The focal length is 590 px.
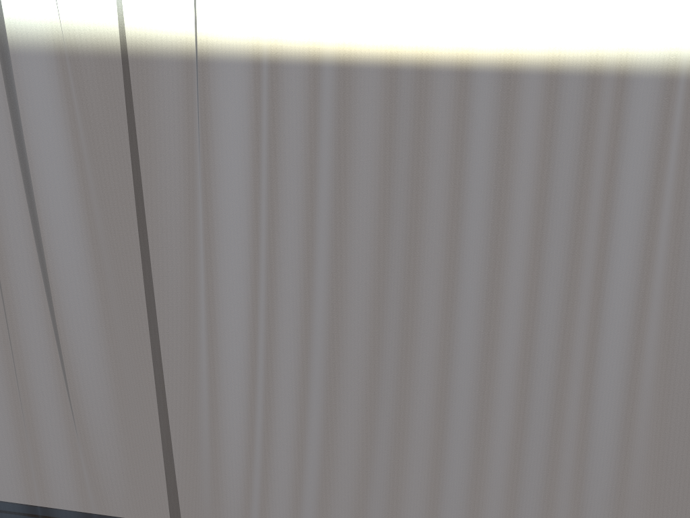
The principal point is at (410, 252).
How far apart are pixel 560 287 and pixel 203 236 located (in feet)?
2.11

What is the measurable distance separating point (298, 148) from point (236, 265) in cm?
25

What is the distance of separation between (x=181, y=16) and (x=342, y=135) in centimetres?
36

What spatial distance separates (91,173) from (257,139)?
323 millimetres

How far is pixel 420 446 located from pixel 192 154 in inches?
28.2

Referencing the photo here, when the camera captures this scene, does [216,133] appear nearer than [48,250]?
Yes

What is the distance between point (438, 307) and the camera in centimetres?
112

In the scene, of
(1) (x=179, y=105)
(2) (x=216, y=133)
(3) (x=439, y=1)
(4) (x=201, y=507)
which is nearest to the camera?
(3) (x=439, y=1)

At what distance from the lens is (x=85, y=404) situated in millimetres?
1226

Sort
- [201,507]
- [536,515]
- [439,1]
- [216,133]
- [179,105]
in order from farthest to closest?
1. [201,507]
2. [536,515]
3. [179,105]
4. [216,133]
5. [439,1]

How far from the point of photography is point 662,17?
883 millimetres

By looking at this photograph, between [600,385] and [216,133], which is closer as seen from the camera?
[216,133]

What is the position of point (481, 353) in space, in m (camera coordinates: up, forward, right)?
(-0.18, 1.07, 0.13)

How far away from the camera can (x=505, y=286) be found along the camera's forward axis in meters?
1.03

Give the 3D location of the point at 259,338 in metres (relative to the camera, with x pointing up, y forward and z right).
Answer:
(-0.17, 1.18, -0.30)

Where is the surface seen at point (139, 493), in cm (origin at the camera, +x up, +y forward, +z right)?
(-53, 131, -60)

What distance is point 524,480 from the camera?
3.92ft

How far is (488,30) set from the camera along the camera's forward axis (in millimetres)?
943

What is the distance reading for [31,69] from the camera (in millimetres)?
1044

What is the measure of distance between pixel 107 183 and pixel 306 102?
1.33ft

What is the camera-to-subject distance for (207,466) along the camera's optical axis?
1.24 meters

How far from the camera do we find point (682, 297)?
1.05 metres

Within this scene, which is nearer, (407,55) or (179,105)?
(407,55)
